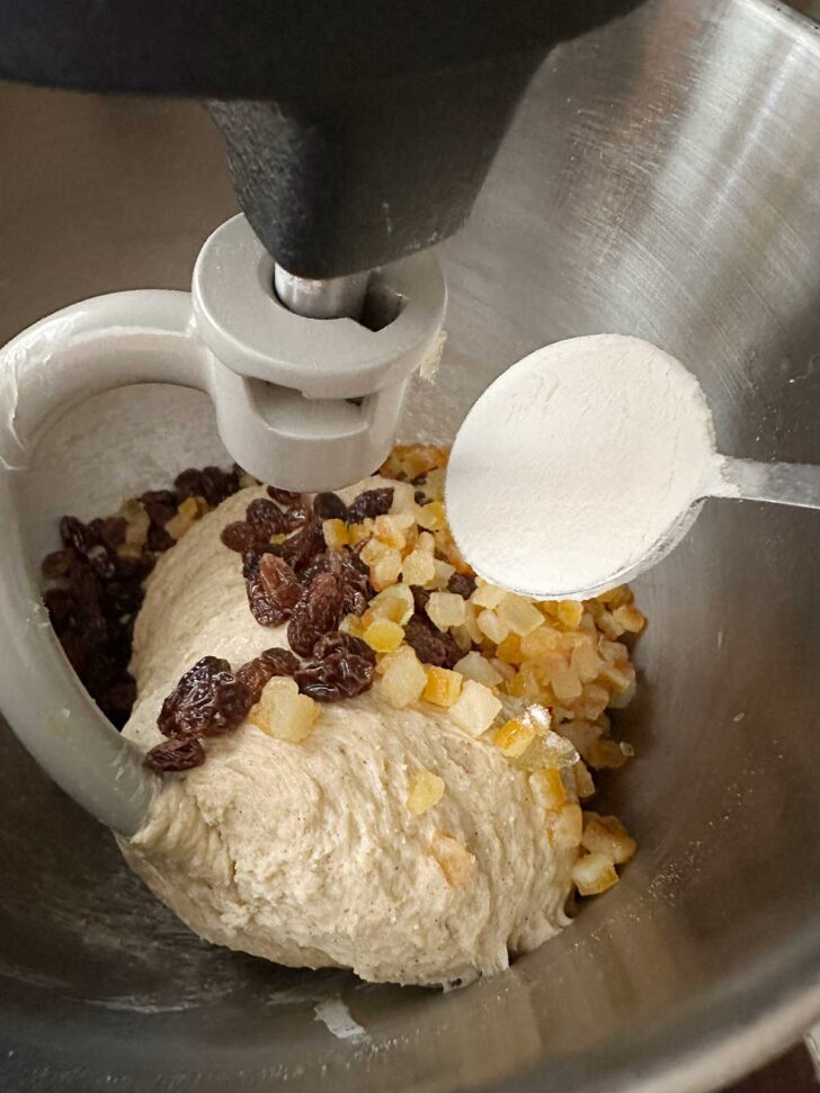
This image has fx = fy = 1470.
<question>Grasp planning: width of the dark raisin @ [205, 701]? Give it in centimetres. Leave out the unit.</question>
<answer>1.4</answer>
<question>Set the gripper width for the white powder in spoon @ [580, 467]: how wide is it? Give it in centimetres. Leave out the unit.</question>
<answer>4.6</answer>
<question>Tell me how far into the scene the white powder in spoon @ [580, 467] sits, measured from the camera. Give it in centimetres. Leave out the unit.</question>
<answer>28.0</answer>
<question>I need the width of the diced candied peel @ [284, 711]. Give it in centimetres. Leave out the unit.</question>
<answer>1.2</answer>
